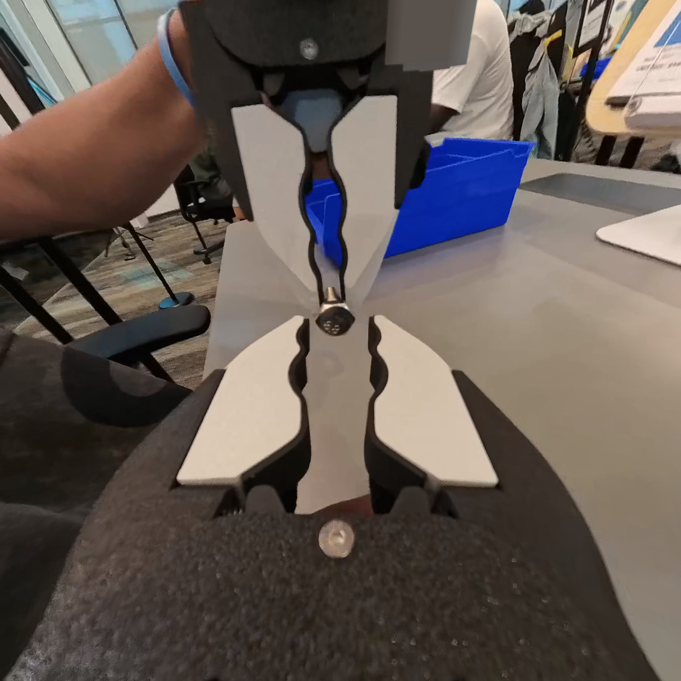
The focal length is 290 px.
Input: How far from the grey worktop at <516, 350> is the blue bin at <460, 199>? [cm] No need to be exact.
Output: 25
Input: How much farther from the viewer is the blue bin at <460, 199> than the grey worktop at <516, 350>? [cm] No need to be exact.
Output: 14
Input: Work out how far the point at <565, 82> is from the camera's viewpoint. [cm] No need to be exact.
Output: 105
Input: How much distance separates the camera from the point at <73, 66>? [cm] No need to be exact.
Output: 343
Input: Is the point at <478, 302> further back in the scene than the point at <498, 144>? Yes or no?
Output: no
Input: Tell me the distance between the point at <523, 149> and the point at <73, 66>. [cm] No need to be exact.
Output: 551
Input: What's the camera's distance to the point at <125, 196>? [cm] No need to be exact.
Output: 27
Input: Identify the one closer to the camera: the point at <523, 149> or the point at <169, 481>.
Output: point at <169, 481>
